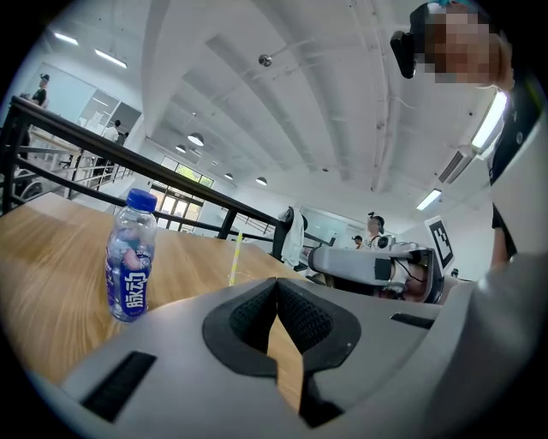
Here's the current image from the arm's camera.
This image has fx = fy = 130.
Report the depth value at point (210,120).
388cm
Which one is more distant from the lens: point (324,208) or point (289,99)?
point (324,208)
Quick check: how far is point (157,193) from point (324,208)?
800cm
